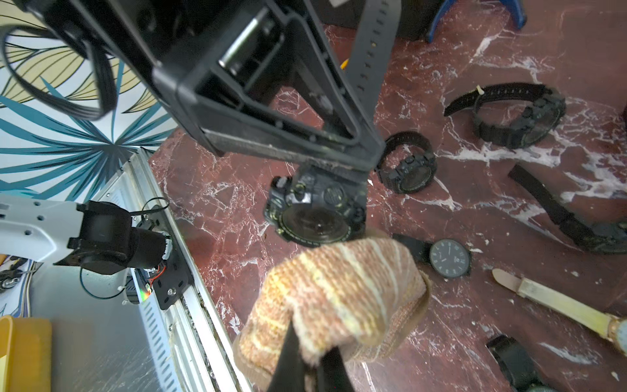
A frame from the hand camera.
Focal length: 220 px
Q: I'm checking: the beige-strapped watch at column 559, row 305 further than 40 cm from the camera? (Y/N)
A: N
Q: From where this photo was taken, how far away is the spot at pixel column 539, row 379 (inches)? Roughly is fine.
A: 8
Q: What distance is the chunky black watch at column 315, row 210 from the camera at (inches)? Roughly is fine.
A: 4
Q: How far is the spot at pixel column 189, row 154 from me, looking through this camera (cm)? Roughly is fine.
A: 50
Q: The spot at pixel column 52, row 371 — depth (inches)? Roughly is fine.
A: 17
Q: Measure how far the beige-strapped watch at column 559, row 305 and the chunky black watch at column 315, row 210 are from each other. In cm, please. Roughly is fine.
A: 26
